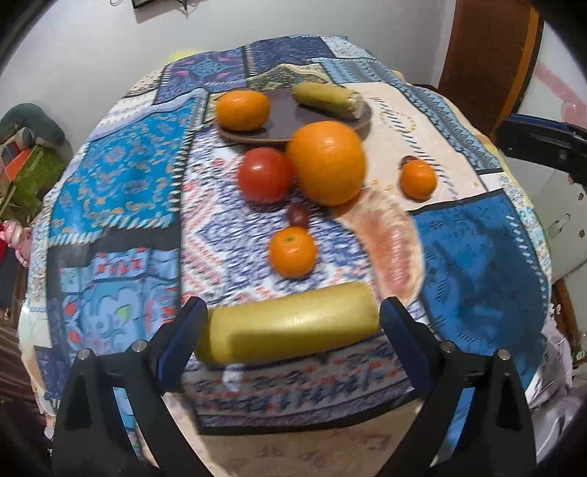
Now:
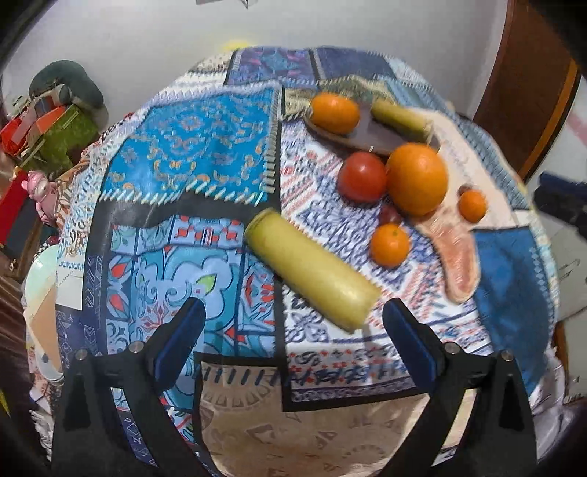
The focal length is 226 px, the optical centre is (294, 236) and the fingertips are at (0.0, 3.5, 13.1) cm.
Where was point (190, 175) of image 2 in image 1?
[109, 210]
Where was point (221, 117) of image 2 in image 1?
[141, 142]
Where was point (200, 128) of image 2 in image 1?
[121, 158]
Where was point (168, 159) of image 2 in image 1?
[95, 197]
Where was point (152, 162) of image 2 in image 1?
[82, 203]
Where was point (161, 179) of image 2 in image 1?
[91, 217]
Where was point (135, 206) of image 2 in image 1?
[74, 247]
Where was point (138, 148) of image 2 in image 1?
[72, 191]
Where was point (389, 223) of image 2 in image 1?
[294, 225]
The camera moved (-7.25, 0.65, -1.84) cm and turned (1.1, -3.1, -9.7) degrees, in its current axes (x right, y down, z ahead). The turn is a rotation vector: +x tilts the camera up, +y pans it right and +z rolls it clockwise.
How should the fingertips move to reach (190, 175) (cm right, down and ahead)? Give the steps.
Match in image 1: (109, 210)
Lens distortion: too large to triangulate
Estimated depth ≈ 20.7 cm
Right of the camera ≈ -10.5 cm
Down from the camera ≈ -6.2 cm
From the fingertips = (right, down, depth) - fingertips = (-10.5, -6.2, 20.7) - (0.0, 3.5, 13.1) = (-10.5, -9.7, 7.6) cm
Between the fingers? no
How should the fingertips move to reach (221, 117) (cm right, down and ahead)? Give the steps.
Match in image 1: (141, 142)
Lens distortion: too large to triangulate
Estimated depth ≈ 27.5 cm
Right of the camera ≈ -10.2 cm
Down from the camera ≈ -16.7 cm
From the fingertips = (right, down, depth) - fingertips = (-10.2, -16.7, 27.5) - (0.0, 3.5, 13.1) = (-10.2, -20.2, 14.4) cm
Between the fingers? no
